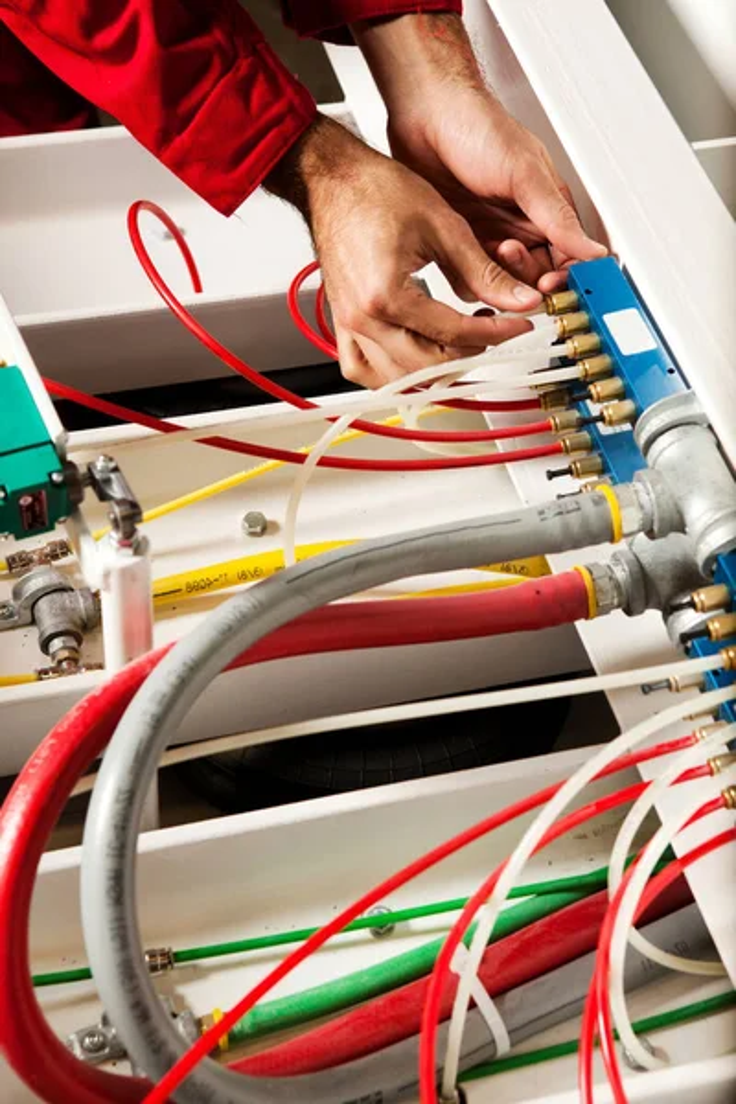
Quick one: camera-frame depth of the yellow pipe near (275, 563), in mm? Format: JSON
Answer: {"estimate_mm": 1313}
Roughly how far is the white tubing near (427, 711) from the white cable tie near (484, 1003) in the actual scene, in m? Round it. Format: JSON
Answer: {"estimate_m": 0.18}
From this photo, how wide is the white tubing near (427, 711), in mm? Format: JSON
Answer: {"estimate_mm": 7}
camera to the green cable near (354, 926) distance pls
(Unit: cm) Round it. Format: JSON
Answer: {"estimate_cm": 117}
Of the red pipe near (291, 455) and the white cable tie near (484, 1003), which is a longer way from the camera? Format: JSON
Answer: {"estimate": "red pipe"}
